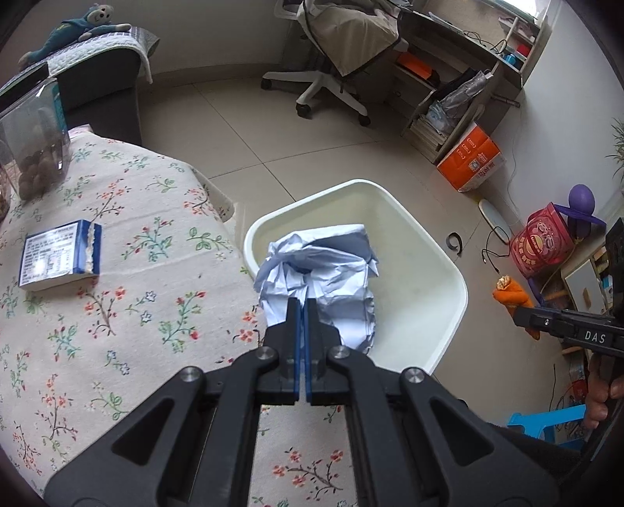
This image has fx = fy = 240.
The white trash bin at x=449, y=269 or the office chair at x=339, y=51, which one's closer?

white trash bin

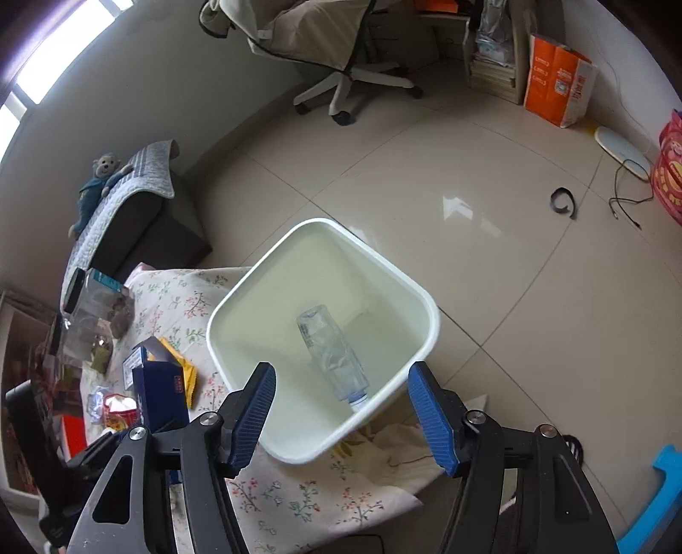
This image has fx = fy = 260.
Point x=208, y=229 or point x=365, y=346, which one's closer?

point x=365, y=346

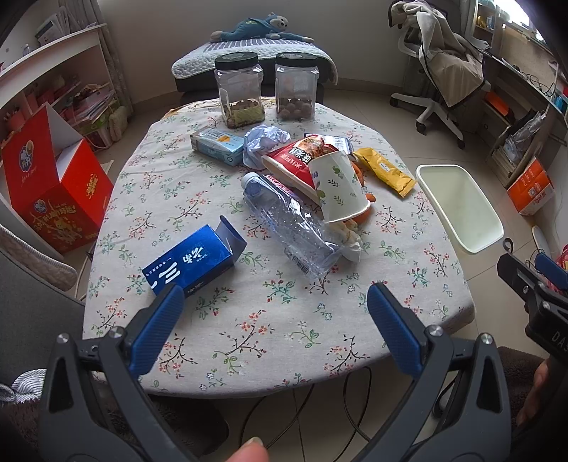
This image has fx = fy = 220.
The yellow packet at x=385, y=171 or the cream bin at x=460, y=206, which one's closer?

yellow packet

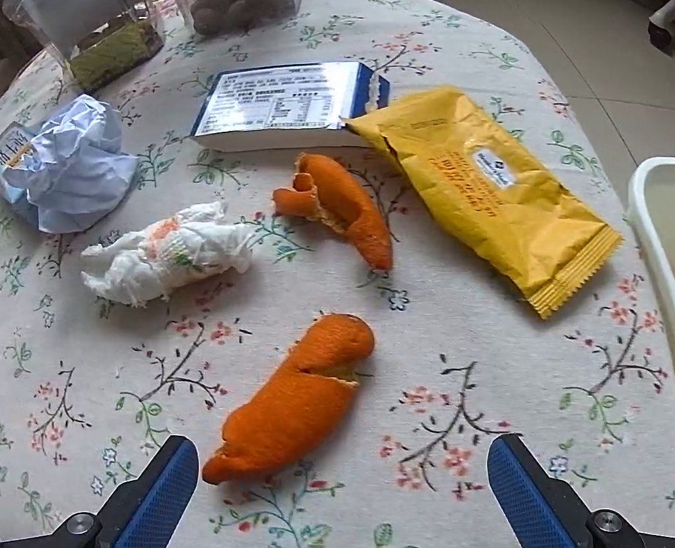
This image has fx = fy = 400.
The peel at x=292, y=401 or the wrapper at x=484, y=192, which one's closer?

peel

